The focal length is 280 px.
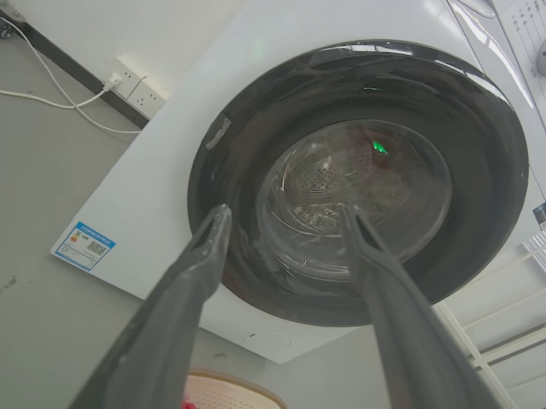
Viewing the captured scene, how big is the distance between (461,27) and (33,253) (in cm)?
79.3

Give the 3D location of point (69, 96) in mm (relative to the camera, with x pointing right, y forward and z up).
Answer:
(-641, 883, 339)

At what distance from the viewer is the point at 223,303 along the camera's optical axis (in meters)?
0.617

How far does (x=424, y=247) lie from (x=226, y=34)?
0.452 metres

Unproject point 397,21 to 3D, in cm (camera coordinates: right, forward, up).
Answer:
(14.2, 29.9, 21.0)

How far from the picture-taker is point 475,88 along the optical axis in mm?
311

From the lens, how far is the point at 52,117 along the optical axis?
0.788 meters

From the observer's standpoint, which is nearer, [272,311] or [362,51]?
[362,51]

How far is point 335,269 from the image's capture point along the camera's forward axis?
0.545m

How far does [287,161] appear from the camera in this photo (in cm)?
42.1

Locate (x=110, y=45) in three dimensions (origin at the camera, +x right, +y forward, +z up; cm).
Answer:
(-53.1, 90.2, 51.8)

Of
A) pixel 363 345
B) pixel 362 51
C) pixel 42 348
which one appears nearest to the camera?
pixel 362 51

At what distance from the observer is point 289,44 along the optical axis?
1.026 ft

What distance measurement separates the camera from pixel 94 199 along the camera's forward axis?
0.458 metres

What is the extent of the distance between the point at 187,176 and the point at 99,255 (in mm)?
268

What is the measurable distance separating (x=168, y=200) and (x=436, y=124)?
40.8cm

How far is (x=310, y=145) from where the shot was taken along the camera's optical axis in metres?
0.407

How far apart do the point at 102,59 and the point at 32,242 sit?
678 millimetres

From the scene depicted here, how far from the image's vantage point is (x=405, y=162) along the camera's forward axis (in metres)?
0.423

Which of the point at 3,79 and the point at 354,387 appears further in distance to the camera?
the point at 354,387

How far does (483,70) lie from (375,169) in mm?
198

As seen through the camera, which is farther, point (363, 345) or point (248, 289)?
point (363, 345)

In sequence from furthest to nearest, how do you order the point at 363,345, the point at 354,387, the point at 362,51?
the point at 363,345, the point at 354,387, the point at 362,51
